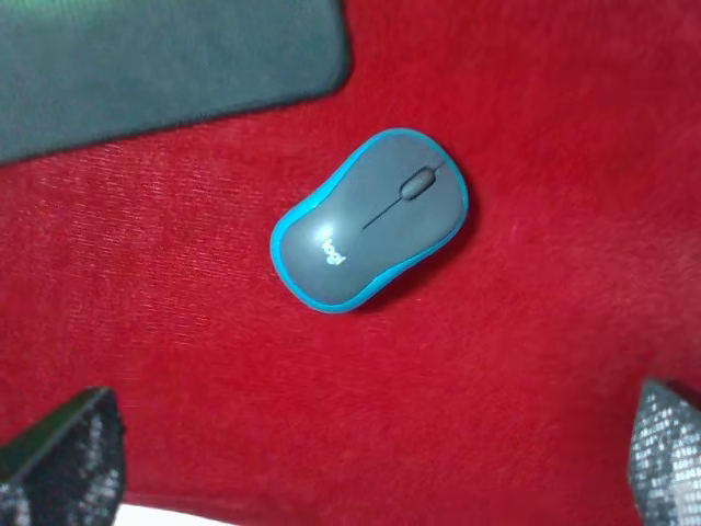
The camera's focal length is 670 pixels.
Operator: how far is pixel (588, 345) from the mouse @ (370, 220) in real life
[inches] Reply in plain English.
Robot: distance from the mouse @ (370, 220) to pixel (588, 345) is roughly 5.0 inches
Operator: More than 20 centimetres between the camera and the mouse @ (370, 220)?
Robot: Yes
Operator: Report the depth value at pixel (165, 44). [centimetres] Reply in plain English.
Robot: From the lens, pixel (165, 44) is about 32.7 centimetres away.
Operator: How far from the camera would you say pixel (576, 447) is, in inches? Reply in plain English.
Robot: From the lens, pixel (576, 447) is about 13.2 inches away.
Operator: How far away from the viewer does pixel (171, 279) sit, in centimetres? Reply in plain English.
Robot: The distance between the lens and pixel (171, 279) is 34.5 centimetres.
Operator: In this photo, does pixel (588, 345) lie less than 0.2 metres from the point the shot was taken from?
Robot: No
